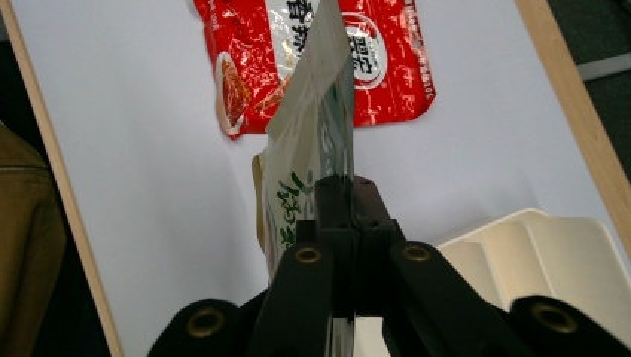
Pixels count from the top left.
**Question:** Give me the direct distance from the cream tray at (549, 252) to point (67, 274). A rough figure will do.
**Answer:** 45 cm

**Question:** Give me the direct distance from point (54, 130) to point (423, 207). A rough figure will do.
**Answer:** 34 cm

**Question:** Give me the direct distance from point (79, 85) to point (438, 307). A rough figure will do.
**Answer:** 33 cm

**Question:** Give me the direct distance from point (328, 269) to point (151, 23). A rough figure will do.
**Answer:** 32 cm

